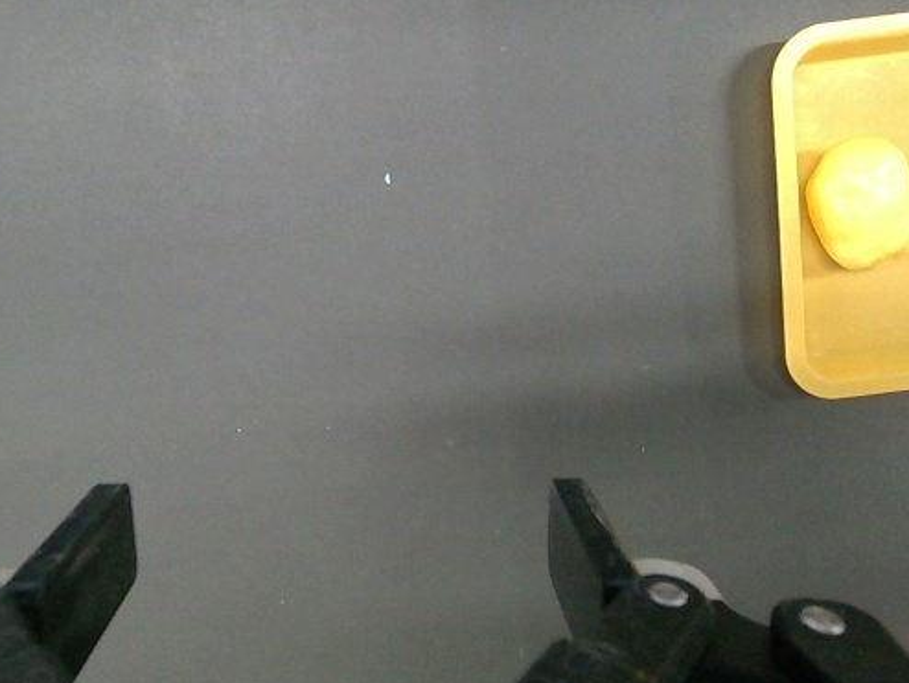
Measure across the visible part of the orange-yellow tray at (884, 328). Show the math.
True size ≈ 26.5 cm
Opposite edges: (872, 17), (872, 393)
Apparent size = 393 - 17 = 376 px
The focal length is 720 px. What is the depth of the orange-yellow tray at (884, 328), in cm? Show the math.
Depth = focal length * true size / apparent size = 720 * 26.5 / 376 = 50.7 cm
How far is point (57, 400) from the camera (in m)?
0.54
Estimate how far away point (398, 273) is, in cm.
52.6
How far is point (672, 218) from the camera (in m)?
0.52
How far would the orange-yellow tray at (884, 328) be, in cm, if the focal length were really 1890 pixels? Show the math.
Depth = focal length * true size / apparent size = 1890 * 26.5 / 376 = 133.2 cm
